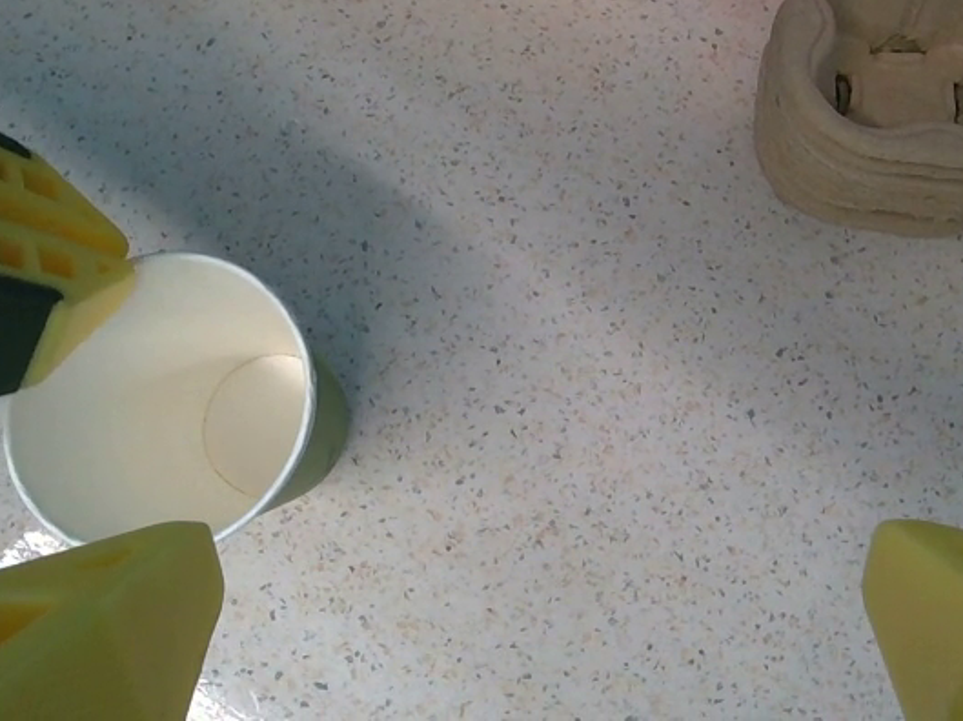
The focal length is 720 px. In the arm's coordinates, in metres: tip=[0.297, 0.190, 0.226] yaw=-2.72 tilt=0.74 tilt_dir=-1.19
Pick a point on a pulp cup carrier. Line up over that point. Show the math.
Pulp cup carrier: at (929, 84)
Where the gripper would land: (521, 517)
Gap right in the picture ≈ 0.169 m
Gap up in the picture ≈ 0.171 m
Picture right, in the arm's axes = (cos(yaw), sin(yaw)) = (cos(-2.72), sin(-2.72)) = (-0.912, -0.409)
Picture up, in the arm's axes = (-sin(yaw), cos(yaw)) = (0.409, -0.912)
Move = gap right × picture right + gap up × picture up = 0.169 × (-0.912, -0.409) + 0.171 × (0.409, -0.912) = (-0.084, -0.225) m
Target = tip + move = (0.297, 0.190) + (-0.084, -0.225) = (0.213, -0.035) m
Length of the move = √((-0.084)² + (-0.225)²) = 0.240 m
Lined up already (within 0.02 m)? 0.240 ≥ 0.02, so no
